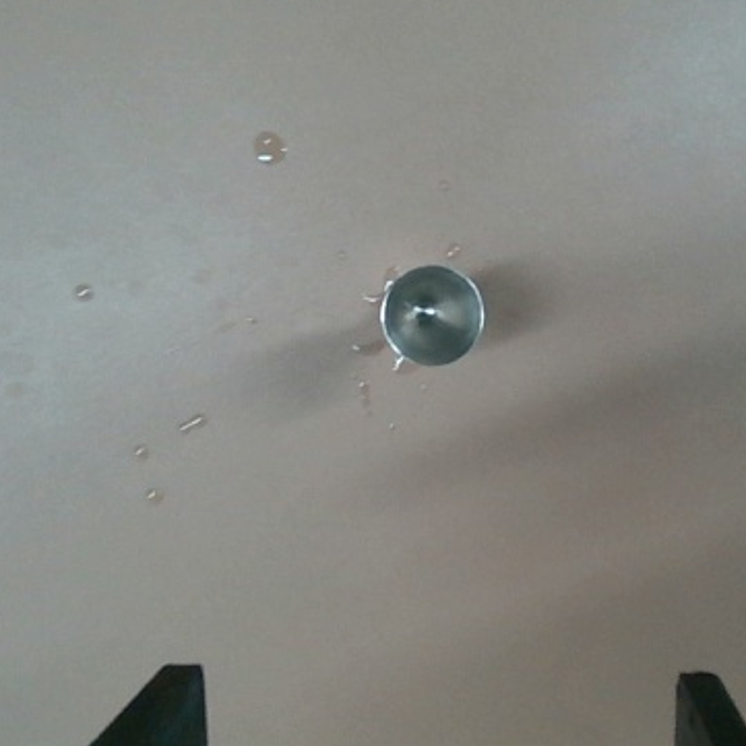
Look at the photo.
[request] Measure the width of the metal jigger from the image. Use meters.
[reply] 0.049 m.
